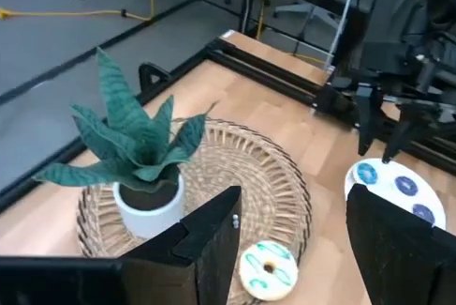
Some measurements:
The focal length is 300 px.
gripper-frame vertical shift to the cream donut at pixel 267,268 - Down by 25.6 centimetres
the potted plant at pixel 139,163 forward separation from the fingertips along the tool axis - 23.2 centimetres
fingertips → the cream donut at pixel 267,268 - 36.0 centimetres
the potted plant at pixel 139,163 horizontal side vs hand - Left
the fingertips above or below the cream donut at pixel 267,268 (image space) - Above
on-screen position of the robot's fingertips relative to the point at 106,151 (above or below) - Below
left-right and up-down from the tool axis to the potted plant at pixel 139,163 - Left by 15.2 centimetres / down by 8.4 centimetres
